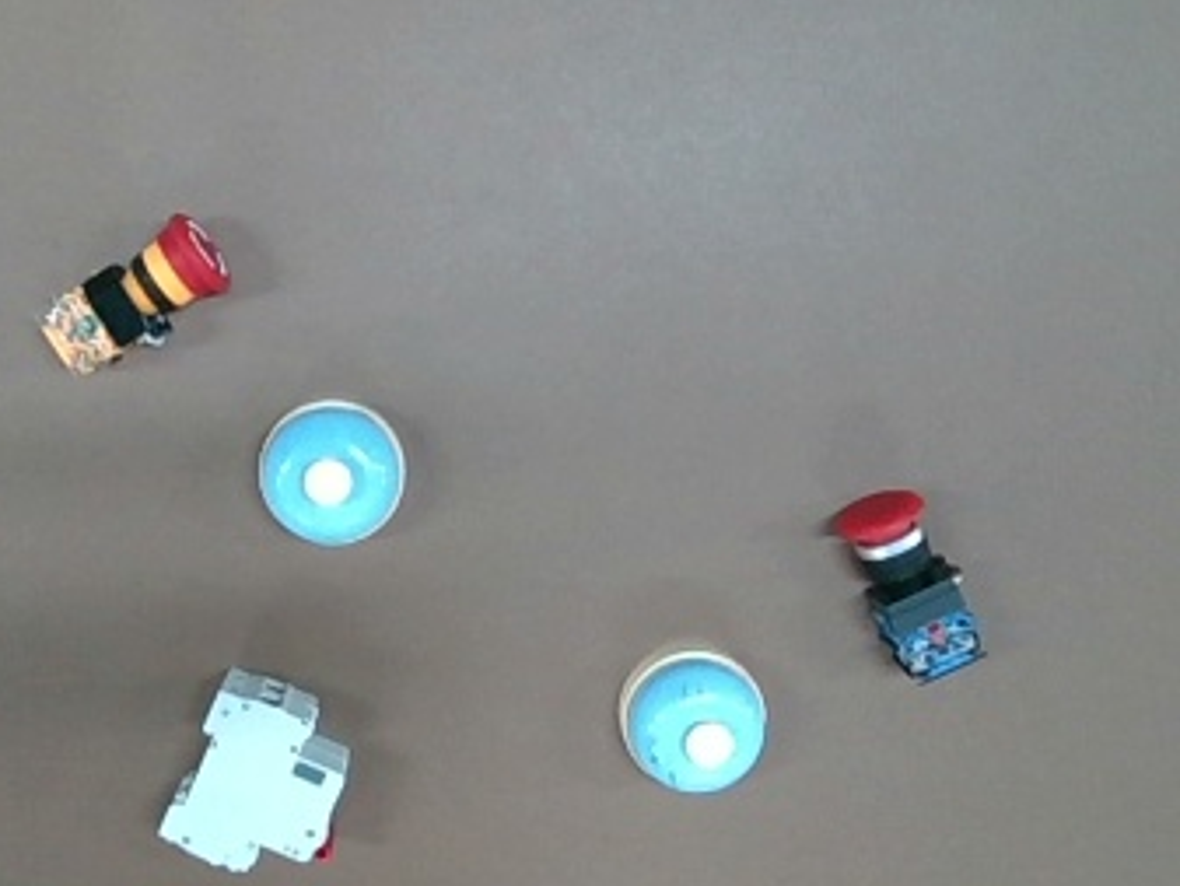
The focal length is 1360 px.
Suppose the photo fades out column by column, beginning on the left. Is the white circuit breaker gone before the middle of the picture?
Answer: yes
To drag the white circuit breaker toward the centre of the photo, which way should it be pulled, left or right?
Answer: right
